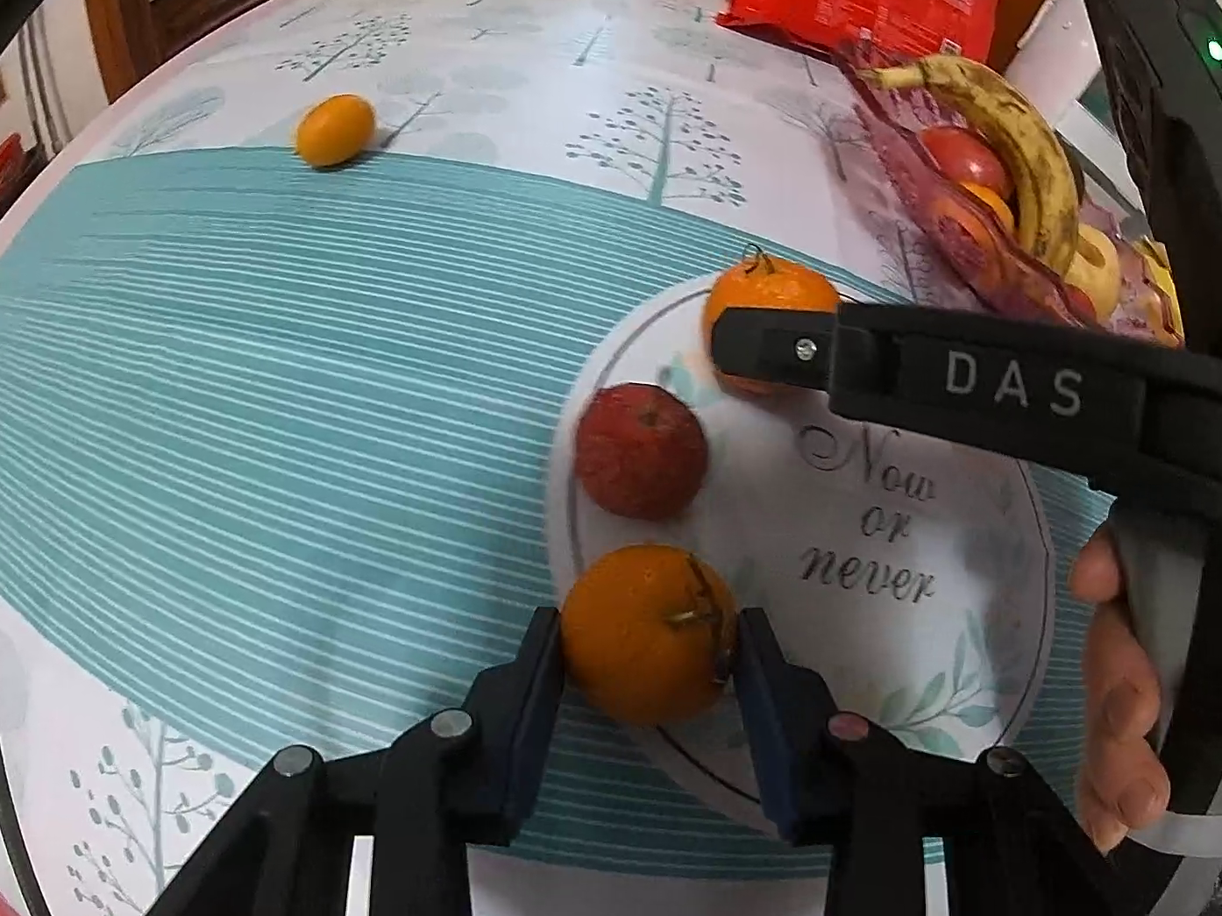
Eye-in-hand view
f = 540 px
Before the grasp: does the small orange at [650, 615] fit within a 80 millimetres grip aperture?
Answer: yes
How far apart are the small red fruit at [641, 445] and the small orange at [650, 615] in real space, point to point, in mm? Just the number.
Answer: 43
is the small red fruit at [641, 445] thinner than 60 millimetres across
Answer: yes
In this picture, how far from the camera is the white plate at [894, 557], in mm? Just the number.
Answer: 161
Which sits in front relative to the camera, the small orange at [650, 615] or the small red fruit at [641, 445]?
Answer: small orange
